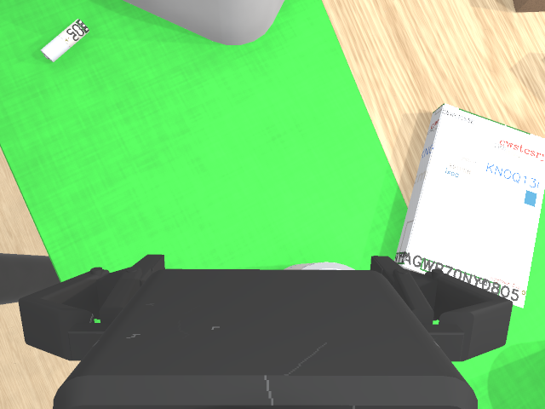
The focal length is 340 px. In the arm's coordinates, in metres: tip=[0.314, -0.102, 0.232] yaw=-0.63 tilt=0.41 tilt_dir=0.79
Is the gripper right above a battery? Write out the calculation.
Battery: at (65, 40)
Going straight down, the gripper lands at: (257, 268)
Gap right in the picture ≈ -0.197 m
Gap up in the picture ≈ 0.225 m
Picture right, in the arm's axes = (cos(yaw), sin(yaw)) = (cos(-0.63), sin(-0.63)) = (0.808, -0.589)
Picture up, in the arm's axes = (-sin(yaw), cos(yaw)) = (0.589, 0.808)
Move = gap right × picture right + gap up × picture up = -0.197 × (0.808, -0.589) + 0.225 × (0.589, 0.808) = (-0.027, 0.298) m
New position = tip + move = (0.314, -0.102) + (-0.027, 0.298) = (0.287, 0.196) m
Distance to move = √((-0.027)² + 0.298²) = 0.299 m
Lined up (within 0.02 m)? 0.299 ≥ 0.02, so no
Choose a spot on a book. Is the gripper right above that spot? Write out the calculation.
Book: at (475, 203)
Going straight down, the gripper lands at: (257, 268)
Gap right in the picture ≈ 0.212 m
Gap up in the picture ≈ 0.063 m
Picture right, in the arm's axes = (cos(yaw), sin(yaw)) = (cos(-0.63), sin(-0.63)) = (0.808, -0.589)
Picture up, in the arm's axes = (-sin(yaw), cos(yaw)) = (0.589, 0.808)
Move = gap right × picture right + gap up × picture up = 0.212 × (0.808, -0.589) + 0.063 × (0.589, 0.808) = (0.208, -0.074) m
New position = tip + move = (0.314, -0.102) + (0.208, -0.074) = (0.522, -0.176) m
Distance to move = √(0.208² + (-0.074)²) = 0.221 m
Lined up (within 0.02 m)? 0.221 ≥ 0.02, so no
